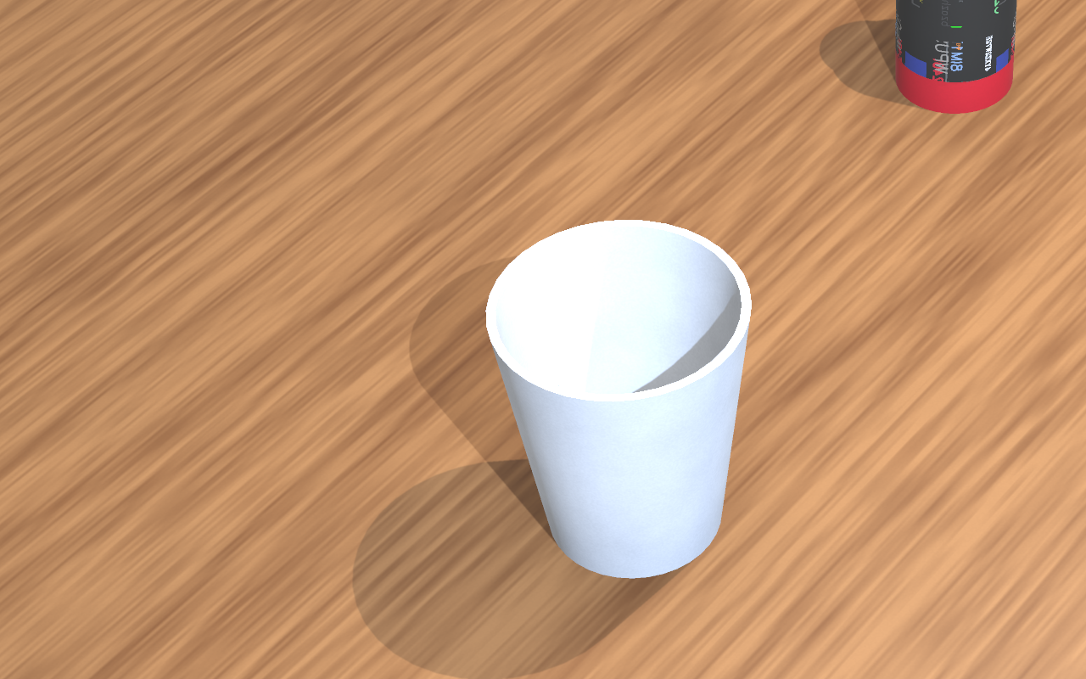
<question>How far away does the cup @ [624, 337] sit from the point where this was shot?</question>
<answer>87.8 cm</answer>
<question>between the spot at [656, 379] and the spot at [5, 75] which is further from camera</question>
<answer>the spot at [5, 75]</answer>
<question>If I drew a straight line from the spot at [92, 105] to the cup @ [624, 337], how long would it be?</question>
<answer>29.4 cm</answer>
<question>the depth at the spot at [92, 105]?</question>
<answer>107.0 cm</answer>
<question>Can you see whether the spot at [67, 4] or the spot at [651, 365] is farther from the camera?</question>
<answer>the spot at [67, 4]</answer>
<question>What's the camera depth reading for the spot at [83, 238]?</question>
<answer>101.2 cm</answer>
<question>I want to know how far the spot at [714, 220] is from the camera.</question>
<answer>99.1 cm</answer>
